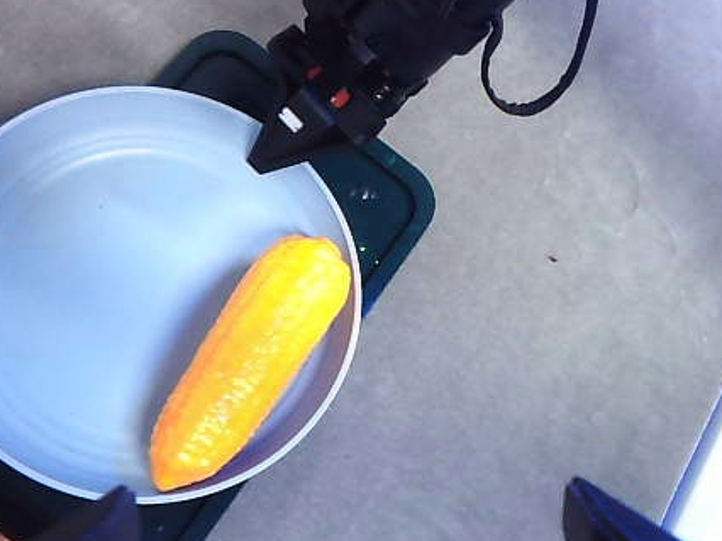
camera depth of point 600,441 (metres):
0.427
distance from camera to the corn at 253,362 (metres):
0.343
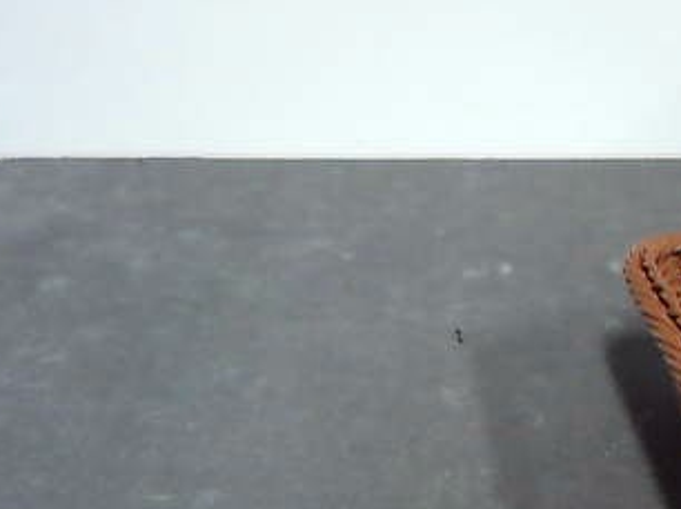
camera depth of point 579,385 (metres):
0.434
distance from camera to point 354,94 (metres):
0.726
